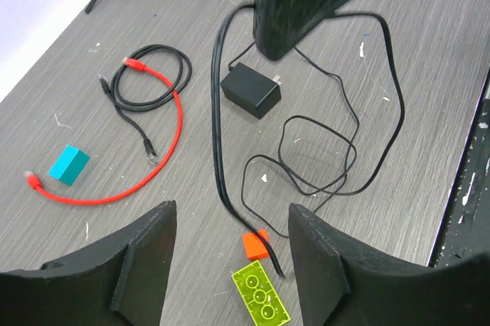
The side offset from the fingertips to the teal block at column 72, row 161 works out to 8.9 inches to the left.
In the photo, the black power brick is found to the right of the gripper.
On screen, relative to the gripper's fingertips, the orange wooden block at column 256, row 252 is lower.
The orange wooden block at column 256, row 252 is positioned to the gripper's right.
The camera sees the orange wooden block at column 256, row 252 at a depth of 12.4 inches.
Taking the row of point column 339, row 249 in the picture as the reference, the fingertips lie above it.
